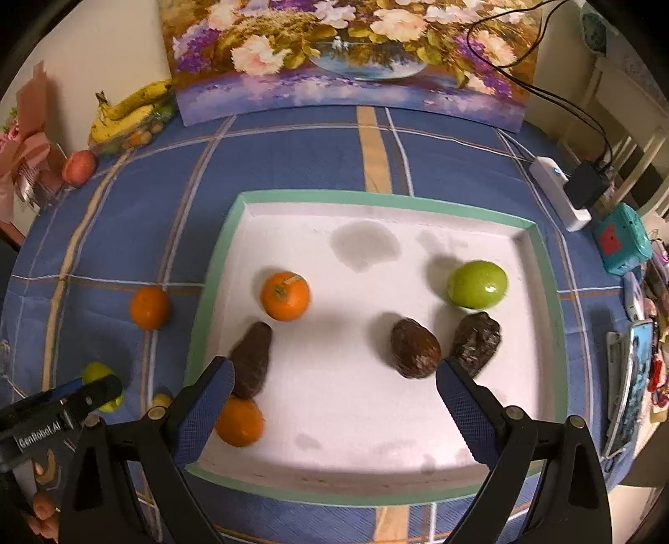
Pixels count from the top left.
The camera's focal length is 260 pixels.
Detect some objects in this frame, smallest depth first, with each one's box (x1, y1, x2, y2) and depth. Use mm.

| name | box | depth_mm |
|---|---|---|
| orange fruit | [215, 395, 264, 447] | 134 |
| dark brown avocado | [391, 318, 442, 378] | 147 |
| dark brown avocado | [450, 312, 501, 378] | 150 |
| dark brown avocado | [229, 321, 272, 399] | 151 |
| white tray | [186, 190, 567, 505] | 157 |
| green fruit | [447, 260, 508, 310] | 162 |
| orange fruit | [260, 271, 310, 321] | 164 |
| orange fruit | [130, 286, 171, 330] | 167 |

